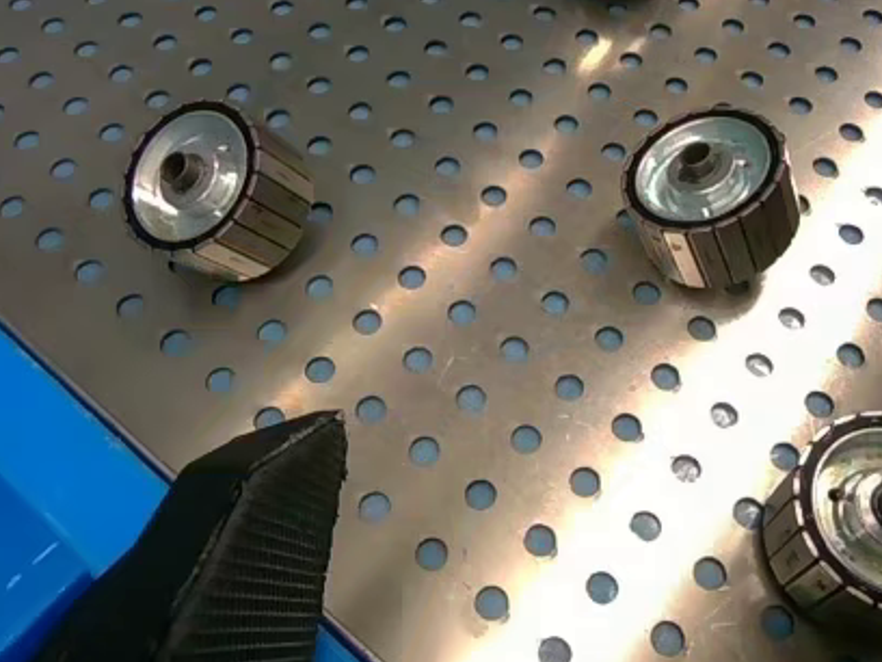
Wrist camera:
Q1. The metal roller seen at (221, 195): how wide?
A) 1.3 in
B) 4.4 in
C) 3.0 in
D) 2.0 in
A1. D

